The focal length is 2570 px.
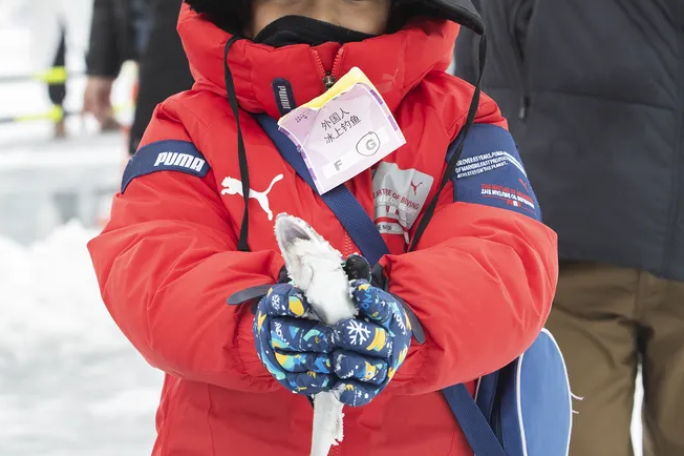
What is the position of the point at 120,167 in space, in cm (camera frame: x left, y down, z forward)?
(129, -35, 1491)

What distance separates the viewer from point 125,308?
2952mm

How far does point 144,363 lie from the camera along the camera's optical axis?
809 centimetres

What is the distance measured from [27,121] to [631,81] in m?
16.1

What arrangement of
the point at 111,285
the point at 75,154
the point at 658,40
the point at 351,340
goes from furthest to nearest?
1. the point at 75,154
2. the point at 658,40
3. the point at 111,285
4. the point at 351,340

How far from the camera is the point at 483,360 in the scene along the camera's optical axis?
286 centimetres

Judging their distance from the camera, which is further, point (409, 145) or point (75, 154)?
point (75, 154)

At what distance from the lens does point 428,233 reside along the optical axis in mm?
3085

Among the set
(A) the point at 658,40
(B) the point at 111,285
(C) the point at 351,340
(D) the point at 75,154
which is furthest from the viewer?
(D) the point at 75,154

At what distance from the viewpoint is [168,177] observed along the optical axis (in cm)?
312

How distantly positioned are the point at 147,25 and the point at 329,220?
6.98 m

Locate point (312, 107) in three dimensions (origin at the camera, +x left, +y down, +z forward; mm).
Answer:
(36, -143, 3068)

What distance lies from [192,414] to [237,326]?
397 mm

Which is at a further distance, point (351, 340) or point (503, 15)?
point (503, 15)

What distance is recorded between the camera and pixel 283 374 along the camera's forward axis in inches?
103

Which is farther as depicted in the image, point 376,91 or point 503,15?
point 503,15

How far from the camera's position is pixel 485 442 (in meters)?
3.15

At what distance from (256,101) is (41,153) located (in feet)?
45.5

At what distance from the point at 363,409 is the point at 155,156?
15.9 inches

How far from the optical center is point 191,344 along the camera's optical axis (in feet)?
9.23

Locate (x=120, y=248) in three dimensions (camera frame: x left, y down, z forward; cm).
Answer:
(26, 2, 301)

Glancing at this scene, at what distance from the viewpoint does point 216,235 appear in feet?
10.1

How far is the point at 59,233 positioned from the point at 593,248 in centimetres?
640
